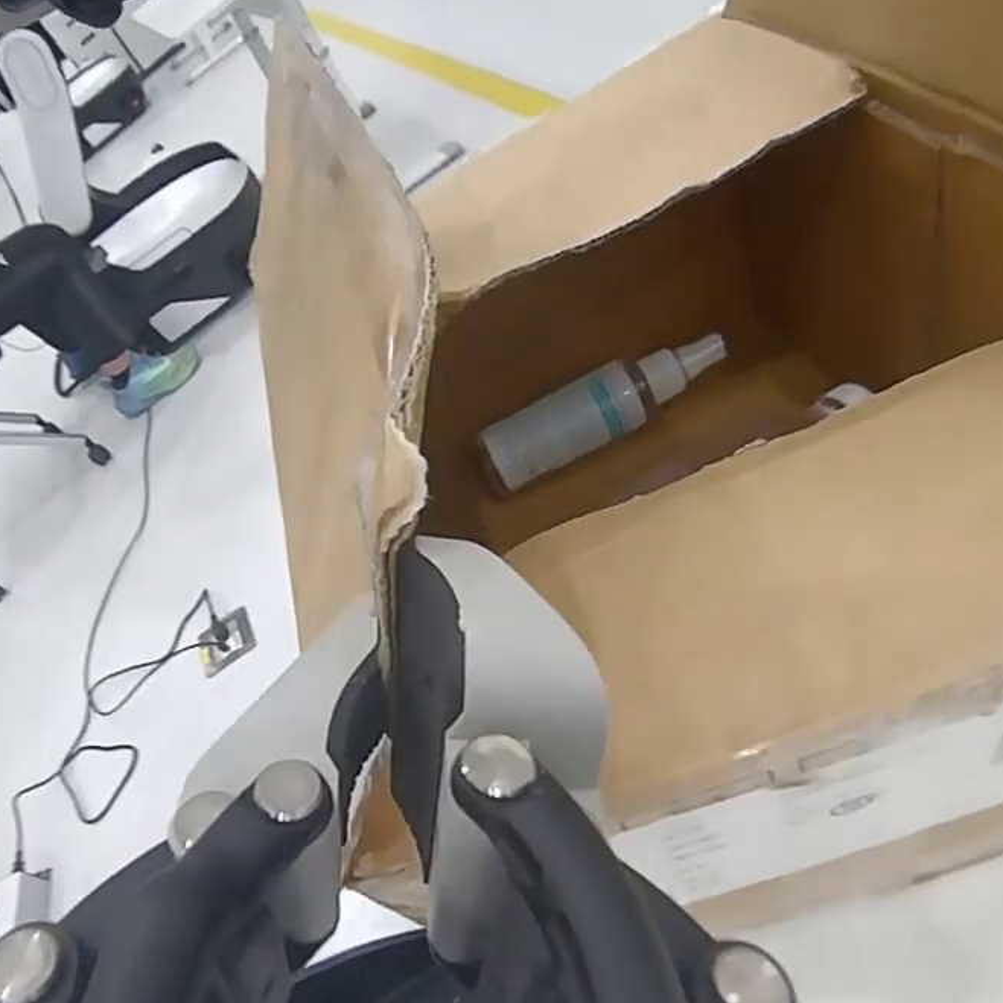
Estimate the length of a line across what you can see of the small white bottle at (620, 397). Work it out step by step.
Physical size ≈ 13.5 cm
Edges: (486, 465), (724, 345)
Size in the image = √((724 - 486)² + (465 - 345)²) = 267 px
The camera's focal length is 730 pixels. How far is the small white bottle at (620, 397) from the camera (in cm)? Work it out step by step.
Depth = focal length × physical size / size in the image = 730 × 13.5 / 267 = 36.9 cm
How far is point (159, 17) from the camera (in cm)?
182.3
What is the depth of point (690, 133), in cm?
26.2
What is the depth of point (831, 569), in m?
0.172
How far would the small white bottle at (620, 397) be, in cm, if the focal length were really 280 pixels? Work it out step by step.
Depth = focal length × physical size / size in the image = 280 × 13.5 / 267 = 14.2 cm
